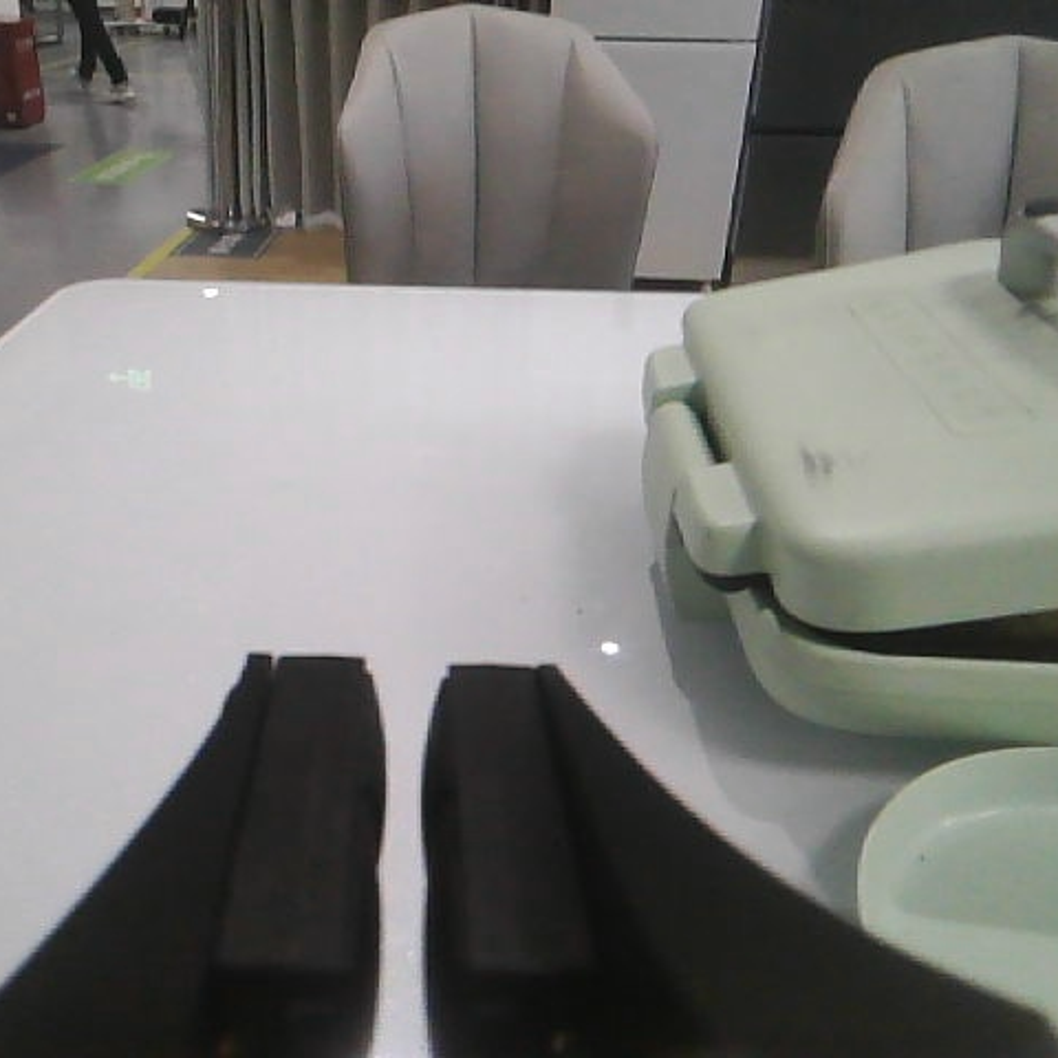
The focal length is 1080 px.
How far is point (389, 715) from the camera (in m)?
0.410
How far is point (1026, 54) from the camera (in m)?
1.279
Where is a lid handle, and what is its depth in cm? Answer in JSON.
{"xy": [1054, 236], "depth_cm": 41.8}
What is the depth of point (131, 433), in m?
0.636
